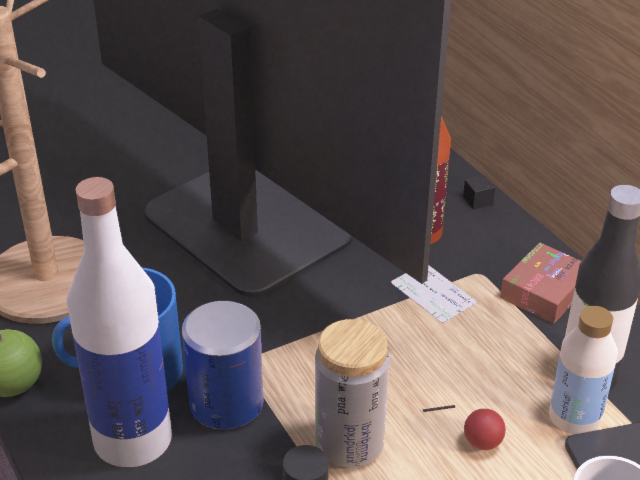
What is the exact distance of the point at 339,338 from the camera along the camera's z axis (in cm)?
100.4

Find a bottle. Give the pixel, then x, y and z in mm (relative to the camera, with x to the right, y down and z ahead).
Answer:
(584, 373), at (246, 124, 1047)

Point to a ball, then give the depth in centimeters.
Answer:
(484, 429), 105.8 centimeters

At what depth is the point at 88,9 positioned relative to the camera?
177.7cm

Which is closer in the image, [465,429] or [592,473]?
[592,473]

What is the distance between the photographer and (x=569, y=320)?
1117 millimetres

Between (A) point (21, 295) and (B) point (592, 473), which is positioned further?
(A) point (21, 295)

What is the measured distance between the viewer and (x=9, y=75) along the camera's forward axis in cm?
108.7

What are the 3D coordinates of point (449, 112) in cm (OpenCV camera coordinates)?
(19.7, -19.4, 171.4)

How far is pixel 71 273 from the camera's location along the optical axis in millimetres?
1262

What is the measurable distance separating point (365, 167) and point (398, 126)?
0.08m

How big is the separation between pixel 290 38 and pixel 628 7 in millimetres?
438

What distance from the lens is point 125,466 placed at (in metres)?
1.07

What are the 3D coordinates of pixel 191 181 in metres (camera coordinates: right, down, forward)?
(-0.161, -0.073, 1.405)

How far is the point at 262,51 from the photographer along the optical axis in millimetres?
1160

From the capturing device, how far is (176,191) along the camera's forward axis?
1389 millimetres

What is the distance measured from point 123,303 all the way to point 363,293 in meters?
0.38

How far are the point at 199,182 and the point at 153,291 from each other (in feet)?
1.45

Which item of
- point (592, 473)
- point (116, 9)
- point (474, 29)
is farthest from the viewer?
point (474, 29)
